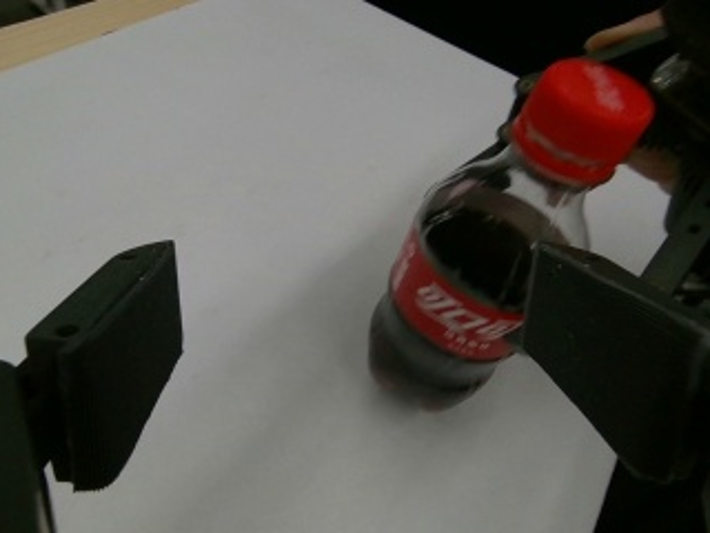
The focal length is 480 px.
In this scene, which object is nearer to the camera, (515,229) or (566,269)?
(566,269)

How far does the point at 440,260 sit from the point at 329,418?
120 mm

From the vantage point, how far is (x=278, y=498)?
0.215 metres

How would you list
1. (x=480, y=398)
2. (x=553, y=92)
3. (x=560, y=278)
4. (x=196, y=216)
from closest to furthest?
1. (x=560, y=278)
2. (x=553, y=92)
3. (x=480, y=398)
4. (x=196, y=216)

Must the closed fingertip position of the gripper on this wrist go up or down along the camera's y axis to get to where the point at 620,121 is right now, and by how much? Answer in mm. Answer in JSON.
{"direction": "up", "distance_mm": 42}

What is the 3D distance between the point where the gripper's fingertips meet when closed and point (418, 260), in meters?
0.062

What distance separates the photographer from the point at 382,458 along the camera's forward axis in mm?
237

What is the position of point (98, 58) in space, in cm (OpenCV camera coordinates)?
(-21.7, -17.6, 38.8)

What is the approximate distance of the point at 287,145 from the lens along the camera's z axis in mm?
371

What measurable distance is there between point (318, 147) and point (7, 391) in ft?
1.105

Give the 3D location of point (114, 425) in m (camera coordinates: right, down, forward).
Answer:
(-0.038, 0.025, 0.074)

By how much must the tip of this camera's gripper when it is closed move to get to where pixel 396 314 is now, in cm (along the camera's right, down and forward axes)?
(1.4, 1.3, 8.5)

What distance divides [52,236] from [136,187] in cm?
6.2

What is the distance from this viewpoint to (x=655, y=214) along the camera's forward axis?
0.421 metres

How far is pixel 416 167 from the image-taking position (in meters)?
0.388

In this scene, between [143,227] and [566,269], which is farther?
[143,227]

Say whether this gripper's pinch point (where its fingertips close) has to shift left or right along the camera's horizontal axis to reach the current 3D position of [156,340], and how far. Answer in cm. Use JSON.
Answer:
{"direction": "left", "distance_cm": 4.0}

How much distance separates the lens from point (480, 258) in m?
0.157

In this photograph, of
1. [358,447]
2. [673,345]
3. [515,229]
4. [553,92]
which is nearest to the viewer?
[673,345]

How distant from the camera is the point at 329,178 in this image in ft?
1.173

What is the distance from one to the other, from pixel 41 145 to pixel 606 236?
423mm

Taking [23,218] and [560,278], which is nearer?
[560,278]

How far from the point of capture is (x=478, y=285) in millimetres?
159

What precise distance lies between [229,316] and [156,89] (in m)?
0.225

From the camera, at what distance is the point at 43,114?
0.333 meters

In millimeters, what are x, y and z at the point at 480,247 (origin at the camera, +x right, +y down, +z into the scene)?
(40, -6, 156)

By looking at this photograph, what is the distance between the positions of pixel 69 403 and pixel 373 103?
1.338ft
